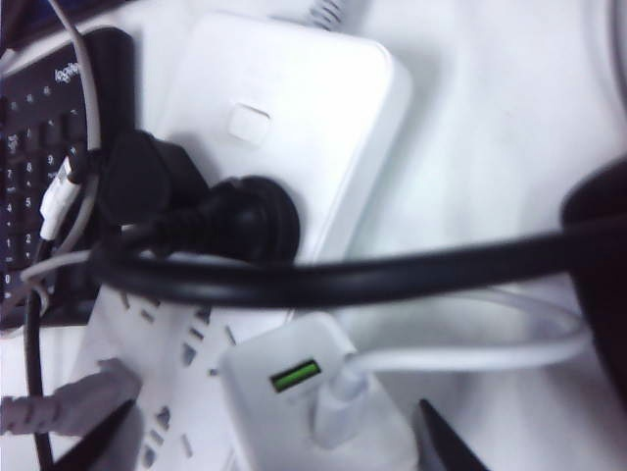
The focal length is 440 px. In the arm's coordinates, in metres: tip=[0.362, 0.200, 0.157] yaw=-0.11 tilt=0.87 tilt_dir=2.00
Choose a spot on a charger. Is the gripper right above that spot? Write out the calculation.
Charger: pixel (305, 402)
Going straight down, the gripper lands at: (277, 407)
Gap right in the picture ≈ 0.005 m
Gap up in the picture ≈ 0.001 m
Picture right, in the arm's axes = (cos(yaw), sin(yaw)) = (cos(-0.11), sin(-0.11)) = (0.994, -0.110)
Picture up, in the arm's axes = (-sin(yaw), cos(yaw)) = (0.110, 0.994)
Move = gap right × picture right + gap up × picture up = 0.005 × (0.994, -0.110) + 0.001 × (0.110, 0.994) = (0.005, 0.000) m
Goal = tip + move = (0.362, 0.200) + (0.005, 0.000) = (0.367, 0.200) m
Length of the move = √(0.005² + 0.000²) = 0.005 m
Lined up (within 0.02 m)? 0.005 < 0.02, so yes
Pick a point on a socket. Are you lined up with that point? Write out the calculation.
Socket: pixel (162, 347)
Going straight down, the gripper lands at: (277, 407)
Gap right in the picture ≈ -0.077 m
Gap up in the picture ≈ 0.006 m
Picture right, in the arm's axes = (cos(yaw), sin(yaw)) = (cos(-0.11), sin(-0.11)) = (0.994, -0.110)
Picture up, in the arm's axes = (-sin(yaw), cos(yaw)) = (0.110, 0.994)
Move = gap right × picture right + gap up × picture up = -0.077 × (0.994, -0.110) + 0.006 × (0.110, 0.994) = (-0.076, 0.014) m
Goal = tip + move = (0.362, 0.200) + (-0.076, 0.014) = (0.286, 0.214) m
Length of the move = √((-0.076)² + 0.014²) = 0.077 m
Lined up (within 0.02 m)? 0.077 ≥ 0.02, so no
